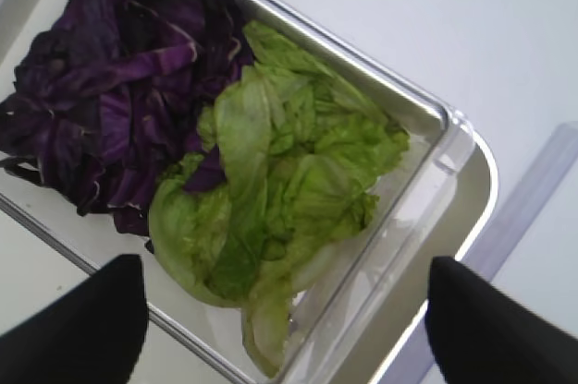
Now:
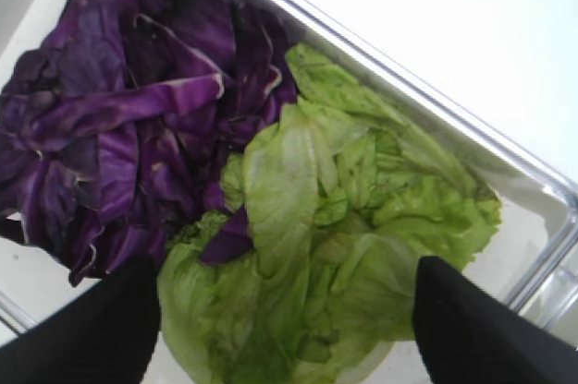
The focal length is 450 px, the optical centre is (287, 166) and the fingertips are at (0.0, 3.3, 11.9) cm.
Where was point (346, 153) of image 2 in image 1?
[292, 101]
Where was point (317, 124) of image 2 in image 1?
[269, 80]
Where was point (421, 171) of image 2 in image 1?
[348, 113]
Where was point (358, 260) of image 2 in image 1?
[302, 175]
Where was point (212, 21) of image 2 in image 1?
[187, 3]
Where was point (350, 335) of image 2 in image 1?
[301, 237]
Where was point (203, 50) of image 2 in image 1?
[180, 25]
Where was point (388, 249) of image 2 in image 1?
[324, 165]
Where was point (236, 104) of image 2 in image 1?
[207, 67]
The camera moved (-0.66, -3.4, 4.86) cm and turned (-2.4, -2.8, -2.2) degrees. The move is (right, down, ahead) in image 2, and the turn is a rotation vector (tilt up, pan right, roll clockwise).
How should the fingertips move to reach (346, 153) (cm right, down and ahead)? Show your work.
Same point in image 1: (292, 101)
Lens distortion: small
Corrected for the turn = (292, 101) rotated by (2.4, 2.8, 2.2) degrees = (317, 82)
Shift in y = 82 - 153 = -71 px
Pixels from centre = 82 - 166 = -84 px
Depth = (focal length * move down - pixels from centre * move ahead) / shift = (450 * (-3.4) - (-84) * 4.86) / (-71) = (-1530 - (-408.24)) / (-71) = -1121.76 / (-71) = 15.8 cm
Right of the camera = (x - centre x) * depth / focal length = (346 - 287) * 15.8 / 450 = 2.1 cm
Down from the camera = (y - centre y) * depth / focal length = (153 - 166) * 15.8 / 450 = -0.5 cm
From the fingertips = (right, down, depth) - fingertips = (2.1, -0.5, 15.8) - (0.0, 3.3, 11.9) = (2.1, -3.8, 3.9) cm
Between the fingers? no
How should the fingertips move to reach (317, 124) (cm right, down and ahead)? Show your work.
Same point in image 1: (269, 80)
Lens distortion: small
Corrected for the turn = (269, 80) rotated by (2.4, 2.8, 2.2) degrees = (295, 60)
Shift in y = 60 - 124 = -64 px
Pixels from centre = 60 - 166 = -106 px
Depth = (focal length * move down - pixels from centre * move ahead) / shift = (450 * (-3.4) - (-106) * 4.86) / (-64) = (-1530 - (-515.16)) / (-64) = -1014.84 / (-64) = 15.9 cm
Right of the camera = (x - centre x) * depth / focal length = (317 - 287) * 15.9 / 450 = 1.1 cm
Down from the camera = (y - centre y) * depth / focal length = (124 - 166) * 15.9 / 450 = -1.5 cm
From the fingertips = (right, down, depth) - fingertips = (1.1, -1.5, 15.9) - (0.0, 3.3, 11.9) = (1.1, -4.8, 4.0) cm
Between the fingers? no
